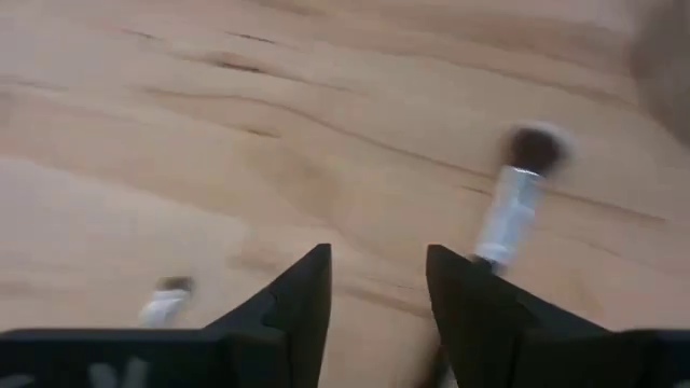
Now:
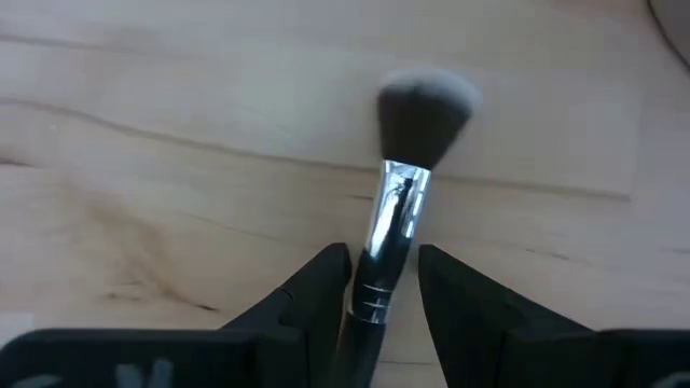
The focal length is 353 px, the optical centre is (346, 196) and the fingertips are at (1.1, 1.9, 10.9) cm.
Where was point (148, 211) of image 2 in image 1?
[341, 173]
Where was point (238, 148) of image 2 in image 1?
[401, 150]
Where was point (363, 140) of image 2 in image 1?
[486, 159]
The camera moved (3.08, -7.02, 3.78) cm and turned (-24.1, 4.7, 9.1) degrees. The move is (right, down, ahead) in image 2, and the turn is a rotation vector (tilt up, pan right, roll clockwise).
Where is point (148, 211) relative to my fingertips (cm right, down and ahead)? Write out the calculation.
In image 1: (341, 173)
Lens distortion: small
With the camera's turn undone = (341, 173) rotated by (24.1, -4.7, -9.1) degrees = (292, 14)
Shift in y = 14 - 211 = -197 px
Pixels from centre = 14 - 196 = -182 px
Depth = (focal length * move down - pixels from centre * move ahead) / shift = (353 * (-7.02) - (-182) * 3.78) / (-197) = (-2478.06 - (-687.96)) / (-197) = -1790.1 / (-197) = 9.1 cm
Right of the camera = (x - centre x) * depth / focal length = (148 - 346) * 9.1 / 353 = -5.1 cm
Down from the camera = (y - centre y) * depth / focal length = (211 - 196) * 9.1 / 353 = 0.4 cm
From the fingertips = (right, down, depth) - fingertips = (-5.1, 0.4, 9.1) - (1.1, 1.9, 10.9) = (-6.2, -1.5, -1.8) cm
If I closed now, would that point be between the fingertips? no
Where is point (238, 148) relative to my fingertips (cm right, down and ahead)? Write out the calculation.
In image 1: (401, 150)
Lens distortion: small
With the camera's turn undone = (401, 150) rotated by (24.1, -4.7, -9.1) degrees = (356, -26)
Shift in y = -26 - 148 = -174 px
Pixels from centre = -26 - 196 = -222 px
Depth = (focal length * move down - pixels from centre * move ahead) / shift = (353 * (-7.02) - (-222) * 3.78) / (-174) = (-2478.06 - (-839.16)) / (-174) = -1638.9 / (-174) = 9.4 cm
Right of the camera = (x - centre x) * depth / focal length = (238 - 346) * 9.4 / 353 = -2.9 cm
Down from the camera = (y - centre y) * depth / focal length = (148 - 196) * 9.4 / 353 = -1.3 cm
From the fingertips = (right, down, depth) - fingertips = (-2.9, -1.3, 9.4) - (1.1, 1.9, 10.9) = (-4.0, -3.2, -1.5) cm
If I closed now, would that point be between the fingertips? no
